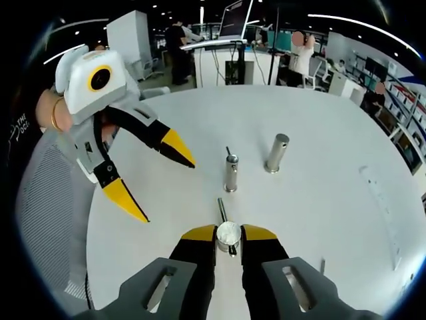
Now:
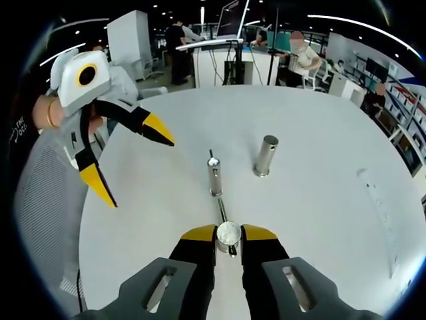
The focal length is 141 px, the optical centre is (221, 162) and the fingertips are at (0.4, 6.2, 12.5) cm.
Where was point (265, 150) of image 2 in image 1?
[277, 148]
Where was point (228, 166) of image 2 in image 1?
[240, 163]
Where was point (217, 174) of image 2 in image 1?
[236, 170]
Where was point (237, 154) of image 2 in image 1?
[247, 151]
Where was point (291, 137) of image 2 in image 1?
[298, 136]
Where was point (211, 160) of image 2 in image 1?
[230, 156]
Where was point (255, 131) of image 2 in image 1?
[263, 130]
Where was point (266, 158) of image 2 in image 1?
[277, 155]
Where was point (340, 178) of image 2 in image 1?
[342, 174]
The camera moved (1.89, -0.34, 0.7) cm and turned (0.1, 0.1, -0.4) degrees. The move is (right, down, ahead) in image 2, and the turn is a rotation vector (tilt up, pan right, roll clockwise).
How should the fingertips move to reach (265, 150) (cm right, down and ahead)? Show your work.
In image 1: (277, 148)
Lens distortion: too large to triangulate
Estimated depth ≈ 17.2 cm
Right of the camera ≈ 5.6 cm
Down from the camera ≈ -1.5 cm
Offset = (right, down, depth) - fingertips = (5.6, -1.5, 17.2) - (0.4, 6.2, 12.5) = (5.2, -7.7, 4.7) cm
Between the fingers? no
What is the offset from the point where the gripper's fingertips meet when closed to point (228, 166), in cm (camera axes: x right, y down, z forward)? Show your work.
In image 1: (240, 163)
Lens distortion: small
Corrected for the turn = (240, 163) rotated by (-0.1, -0.1, 0.4) degrees = (240, 163)
Shift in x = 240 - 228 = 12 px
Pixels from centre = 240 - 221 = 19 px
Depth = (focal length × move right - pixels from centre × move ahead) / shift = (141 × 1.89 - 19 × 0.7) / 12 = (266.49 - 13.3) / 12 = 253.19 / 12 = 21.1 cm
Right of the camera = (x - centre x) × depth / focal length = (228 - 221) × 21.1 / 141 = 1.0 cm
Down from the camera = (y - centre y) × depth / focal length = (166 - 162) × 21.1 / 141 = 0.6 cm
Offset = (right, down, depth) - fingertips = (1.0, 0.6, 21.1) - (0.4, 6.2, 12.5) = (0.6, -5.6, 8.6) cm
Between the fingers? no
